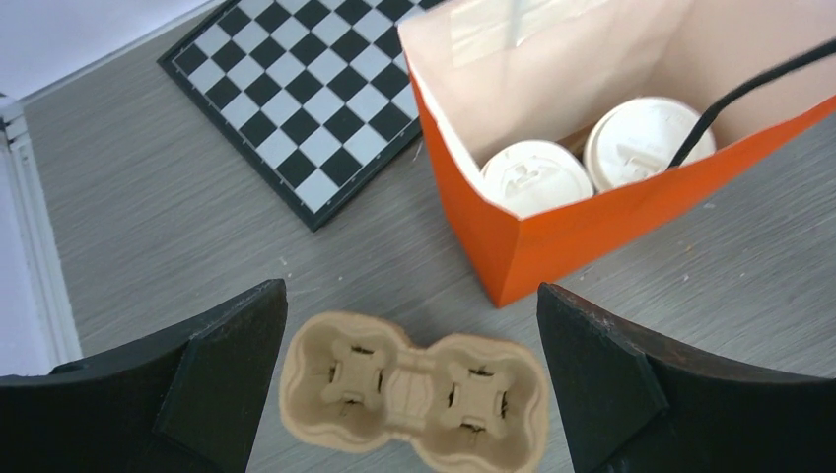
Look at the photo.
What's the approach-axis offset to the tan pulp cup tray seen at x=453, y=396 from the fingertips? Report lengths in mm.

50 mm

Left of the end effector or right of it, where's the orange bag seen at x=523, y=68?

right

Relative to my fingertips, how far to the side is the tan pulp cup tray seen at x=453, y=396? Report lengths in mm.

34 mm right

How much approach distance remains between the fingertips and the orange bag seen at x=523, y=68? Report lengths in mm.

169 mm

